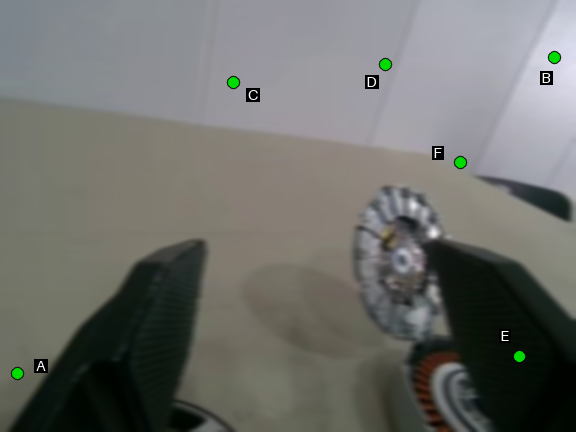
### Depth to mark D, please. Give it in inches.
28.8 in

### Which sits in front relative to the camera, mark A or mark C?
Mark A

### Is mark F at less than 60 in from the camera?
Yes

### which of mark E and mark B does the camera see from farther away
Mark B

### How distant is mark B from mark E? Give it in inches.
44.8 in

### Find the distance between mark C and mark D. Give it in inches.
12.9 in

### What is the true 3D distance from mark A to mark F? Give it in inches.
39.2 in

